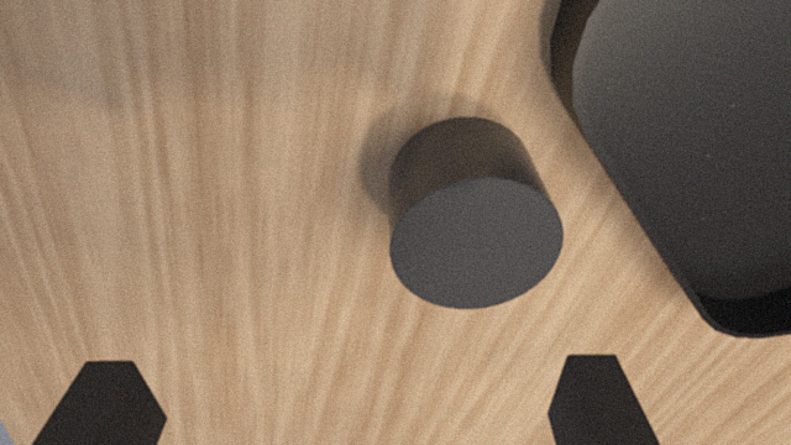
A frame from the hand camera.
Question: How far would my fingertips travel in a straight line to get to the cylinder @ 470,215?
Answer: 7.5 cm

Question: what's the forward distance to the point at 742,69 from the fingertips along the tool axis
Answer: 11.0 cm

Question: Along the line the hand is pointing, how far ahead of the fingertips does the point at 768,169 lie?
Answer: 11.1 cm

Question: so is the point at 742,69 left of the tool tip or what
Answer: no

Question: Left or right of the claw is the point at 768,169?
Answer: right

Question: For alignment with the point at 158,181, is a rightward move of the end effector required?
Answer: no

